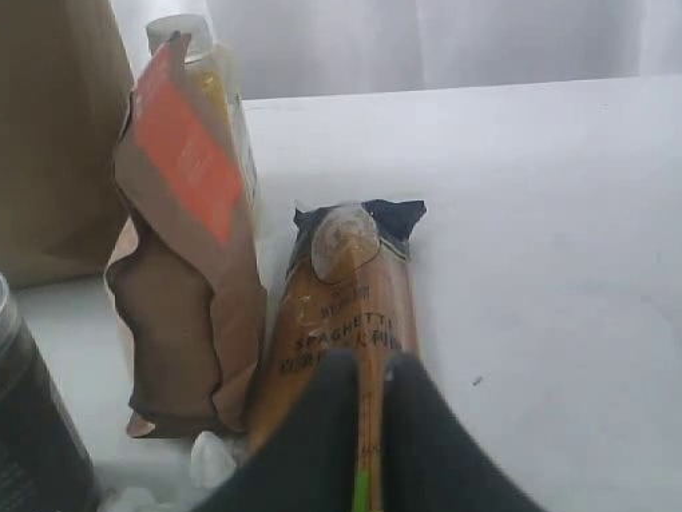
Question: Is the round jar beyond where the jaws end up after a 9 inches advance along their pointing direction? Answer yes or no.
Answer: No.

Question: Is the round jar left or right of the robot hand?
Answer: Left.

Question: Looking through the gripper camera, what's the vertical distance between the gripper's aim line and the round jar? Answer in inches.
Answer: Down: 4.5 inches.

